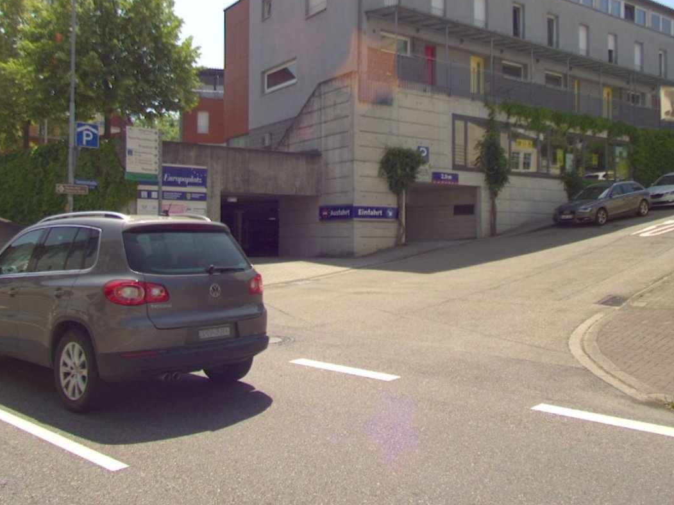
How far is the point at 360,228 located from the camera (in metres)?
21.4

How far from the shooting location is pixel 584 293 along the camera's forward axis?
12046 mm

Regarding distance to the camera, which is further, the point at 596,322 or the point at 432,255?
the point at 432,255

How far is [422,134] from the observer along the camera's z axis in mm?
23060

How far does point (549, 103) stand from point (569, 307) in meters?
22.1

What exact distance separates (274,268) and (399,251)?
16300 millimetres

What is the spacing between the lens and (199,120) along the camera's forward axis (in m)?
52.9

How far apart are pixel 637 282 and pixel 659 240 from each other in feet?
21.9

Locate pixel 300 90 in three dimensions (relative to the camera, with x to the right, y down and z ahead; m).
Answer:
(-1.49, -6.56, 26.16)

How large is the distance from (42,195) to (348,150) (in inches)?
407

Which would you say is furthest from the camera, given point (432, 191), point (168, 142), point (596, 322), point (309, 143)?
point (432, 191)

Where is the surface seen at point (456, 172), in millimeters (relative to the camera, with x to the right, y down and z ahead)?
(4437, -2909, 23980)

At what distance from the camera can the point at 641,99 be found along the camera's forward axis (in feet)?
116

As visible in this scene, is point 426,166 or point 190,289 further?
point 426,166

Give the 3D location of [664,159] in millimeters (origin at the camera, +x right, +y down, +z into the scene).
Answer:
(16379, -4570, 32674)

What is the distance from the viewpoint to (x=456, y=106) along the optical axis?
2410cm

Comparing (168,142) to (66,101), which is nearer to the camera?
(66,101)

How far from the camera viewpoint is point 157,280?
455 cm

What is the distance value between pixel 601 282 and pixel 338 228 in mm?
10340

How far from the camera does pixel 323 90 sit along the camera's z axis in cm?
2252

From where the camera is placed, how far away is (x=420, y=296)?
12414 mm

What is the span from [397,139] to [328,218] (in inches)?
144

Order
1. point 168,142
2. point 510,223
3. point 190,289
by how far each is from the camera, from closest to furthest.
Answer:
point 190,289, point 168,142, point 510,223
